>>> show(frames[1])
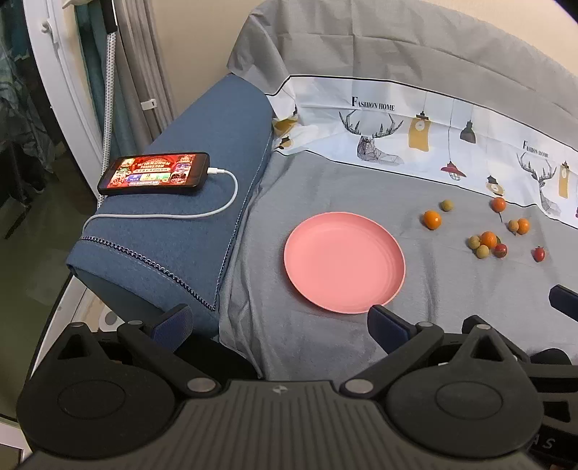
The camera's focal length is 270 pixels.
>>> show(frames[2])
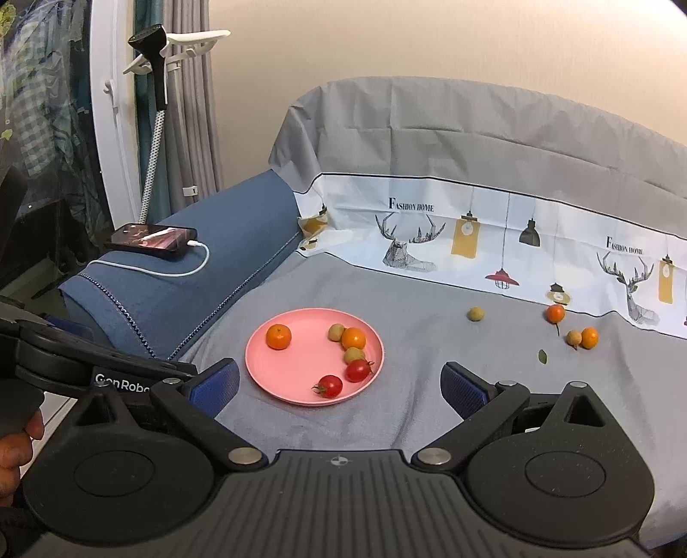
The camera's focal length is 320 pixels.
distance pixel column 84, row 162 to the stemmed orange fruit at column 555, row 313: 89.6in
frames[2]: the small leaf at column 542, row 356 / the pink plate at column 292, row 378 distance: 16.1in
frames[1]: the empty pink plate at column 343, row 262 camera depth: 17.3in
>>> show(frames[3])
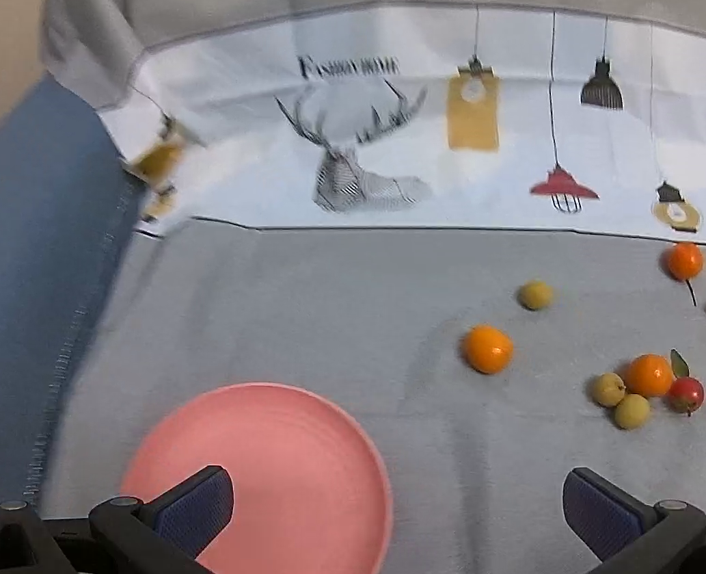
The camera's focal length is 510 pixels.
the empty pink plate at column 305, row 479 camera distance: 13.7in
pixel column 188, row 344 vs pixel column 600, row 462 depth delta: 4.1in
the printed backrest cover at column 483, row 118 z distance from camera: 23.0in
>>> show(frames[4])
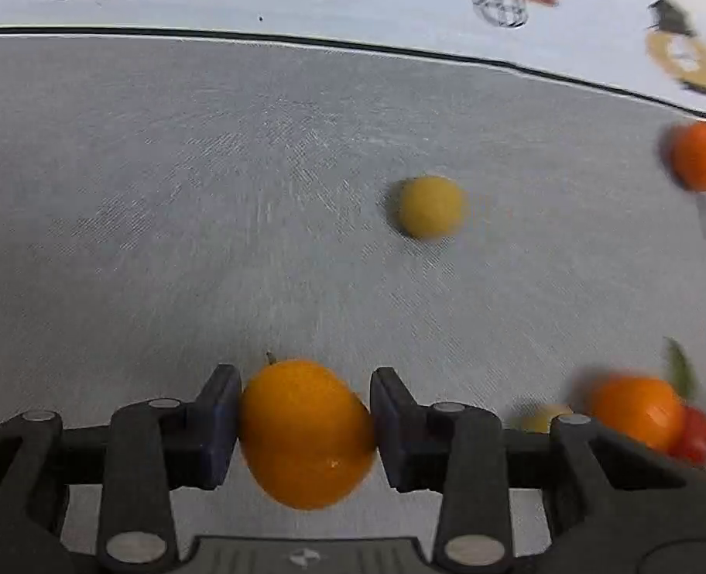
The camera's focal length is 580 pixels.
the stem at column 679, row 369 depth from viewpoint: 9.7in
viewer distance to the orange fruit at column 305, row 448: 5.0in
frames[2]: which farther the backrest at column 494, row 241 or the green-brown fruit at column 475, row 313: The backrest
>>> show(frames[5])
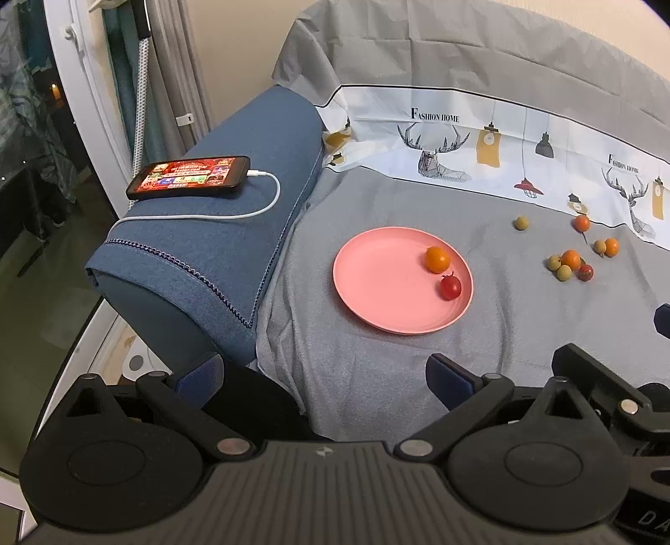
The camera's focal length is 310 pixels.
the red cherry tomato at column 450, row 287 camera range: 16.1in
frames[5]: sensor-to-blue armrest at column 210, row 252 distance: 12.2in
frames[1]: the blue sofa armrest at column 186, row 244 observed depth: 12.2in
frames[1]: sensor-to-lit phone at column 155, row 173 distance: 13.1in
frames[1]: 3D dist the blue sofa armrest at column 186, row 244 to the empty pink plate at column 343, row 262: 10.0in
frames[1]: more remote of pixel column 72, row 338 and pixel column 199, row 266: Pixel column 199, row 266
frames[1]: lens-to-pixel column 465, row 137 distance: 24.7in
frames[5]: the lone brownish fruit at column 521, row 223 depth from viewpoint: 20.1in
